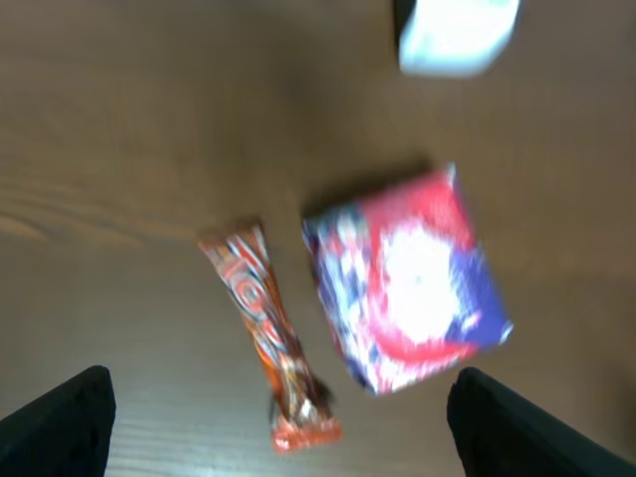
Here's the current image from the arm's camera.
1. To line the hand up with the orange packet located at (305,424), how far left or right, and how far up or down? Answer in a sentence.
Shift it 0.018 metres right and 0.184 metres down.
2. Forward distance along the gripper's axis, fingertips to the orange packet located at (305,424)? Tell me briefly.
Something like 0.149 metres.
